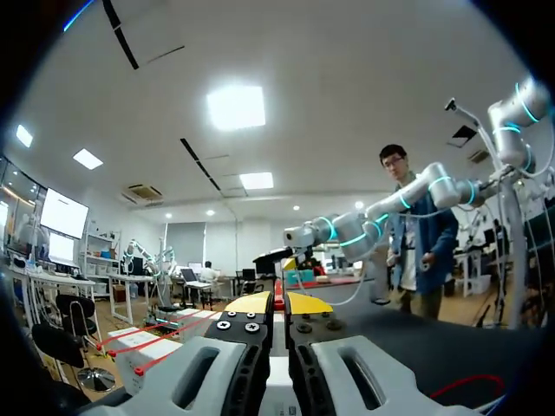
Guess how far pixel (273, 208) is from the lens. Round it. Answer in a sentence.
The range from the camera to pixel (273, 208) is 471cm.

Is the gap between the camera and pixel (305, 165) smaller than 240cm? Answer yes or no.
No

How far from the camera would you say pixel (226, 155) is? Round it. Answer in a sentence.
Relative to the camera, pixel (226, 155) sits at a depth of 263cm.

How far apart are pixel (317, 64) and pixel (150, 105) in real space, point to point? Round it. Answer in a sentence.
As the crow flies, pixel (317, 64) to pixel (150, 105) is 184cm.

i need the depth for pixel (128, 176)
Round it. Answer in a sentence.
In camera coordinates, pixel (128, 176) has a depth of 262cm.

